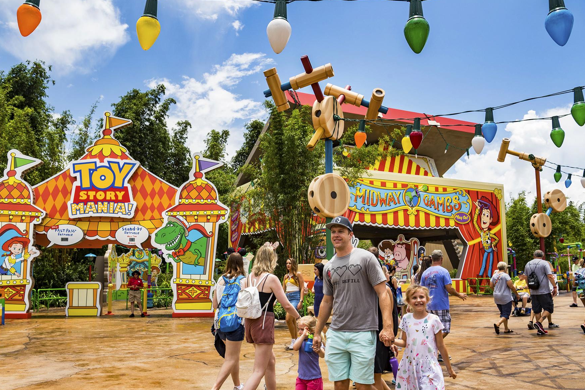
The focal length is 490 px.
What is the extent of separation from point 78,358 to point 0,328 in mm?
5492

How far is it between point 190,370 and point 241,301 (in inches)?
96.4

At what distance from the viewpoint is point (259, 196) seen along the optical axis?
14264 millimetres

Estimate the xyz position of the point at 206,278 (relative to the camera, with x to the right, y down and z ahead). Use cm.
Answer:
(-240, 233, 1371)

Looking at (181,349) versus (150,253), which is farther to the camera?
(150,253)

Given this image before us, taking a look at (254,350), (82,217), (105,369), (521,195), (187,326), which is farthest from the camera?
(521,195)

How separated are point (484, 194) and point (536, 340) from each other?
46.6 feet

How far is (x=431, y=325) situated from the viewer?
3.90 meters

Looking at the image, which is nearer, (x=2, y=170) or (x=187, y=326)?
(x=187, y=326)

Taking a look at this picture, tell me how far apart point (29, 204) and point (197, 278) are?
5.17 meters

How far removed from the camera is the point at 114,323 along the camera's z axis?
12.1 meters

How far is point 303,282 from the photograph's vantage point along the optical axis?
25.3ft

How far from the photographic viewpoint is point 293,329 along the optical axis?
711 cm

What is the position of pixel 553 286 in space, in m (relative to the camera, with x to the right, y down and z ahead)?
(4.71, 1.65, 8.89)

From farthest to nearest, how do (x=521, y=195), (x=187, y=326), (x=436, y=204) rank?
1. (x=521, y=195)
2. (x=436, y=204)
3. (x=187, y=326)

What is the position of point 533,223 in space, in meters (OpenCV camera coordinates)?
(7.71, 0.92, 15.75)

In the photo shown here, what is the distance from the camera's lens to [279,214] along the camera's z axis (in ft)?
45.5

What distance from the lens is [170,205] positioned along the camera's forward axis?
14.4 metres

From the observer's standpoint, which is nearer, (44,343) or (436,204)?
(44,343)

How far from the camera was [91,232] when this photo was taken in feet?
45.4

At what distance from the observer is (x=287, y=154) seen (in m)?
13.0

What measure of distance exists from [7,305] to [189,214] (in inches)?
220

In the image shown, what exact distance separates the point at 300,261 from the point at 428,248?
68.0 ft
